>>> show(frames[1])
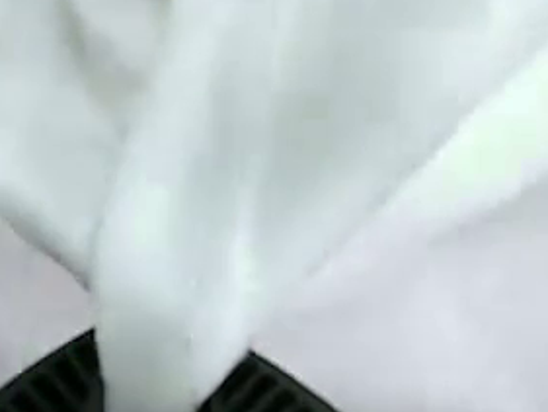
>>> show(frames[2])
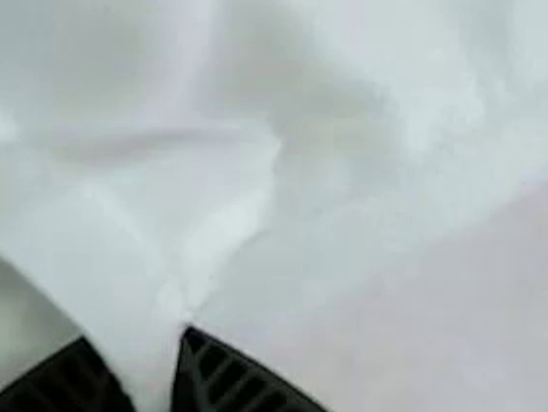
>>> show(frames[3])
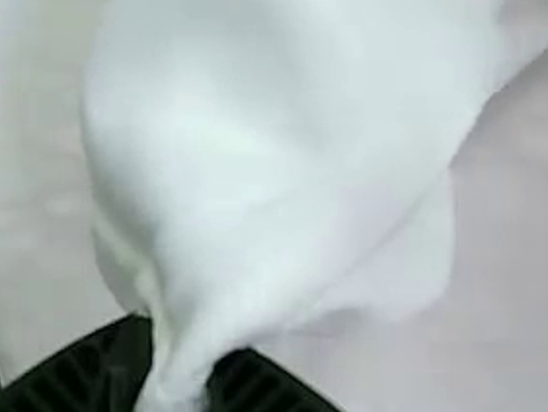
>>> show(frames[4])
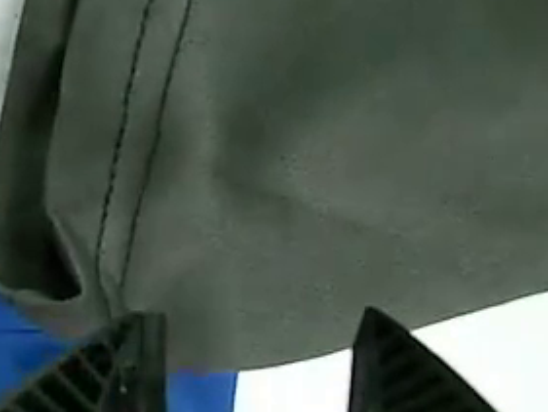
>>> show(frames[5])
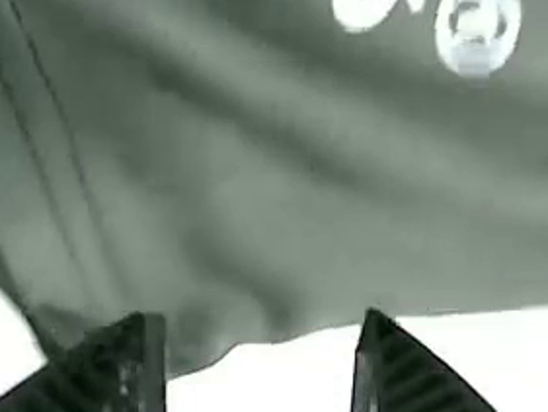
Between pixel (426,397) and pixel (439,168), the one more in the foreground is pixel (426,397).
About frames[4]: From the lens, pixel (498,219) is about 17.6 cm away.
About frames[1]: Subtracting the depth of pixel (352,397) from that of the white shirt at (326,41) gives -5.6 cm.
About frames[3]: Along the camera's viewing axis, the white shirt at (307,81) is 14.4 cm out.
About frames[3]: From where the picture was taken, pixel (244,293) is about 13.2 cm away.
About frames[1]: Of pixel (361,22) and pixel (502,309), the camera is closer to pixel (361,22).
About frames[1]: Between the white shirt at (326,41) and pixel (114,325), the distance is 6.1 cm.
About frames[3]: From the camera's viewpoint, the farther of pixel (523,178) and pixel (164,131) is pixel (523,178).
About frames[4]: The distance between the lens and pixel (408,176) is 16.8 cm.
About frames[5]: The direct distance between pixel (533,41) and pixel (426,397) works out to 7.4 cm.
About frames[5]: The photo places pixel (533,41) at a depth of 15.6 cm.
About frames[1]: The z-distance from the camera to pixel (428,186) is 16.5 cm.
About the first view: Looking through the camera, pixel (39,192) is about 15.3 cm away.
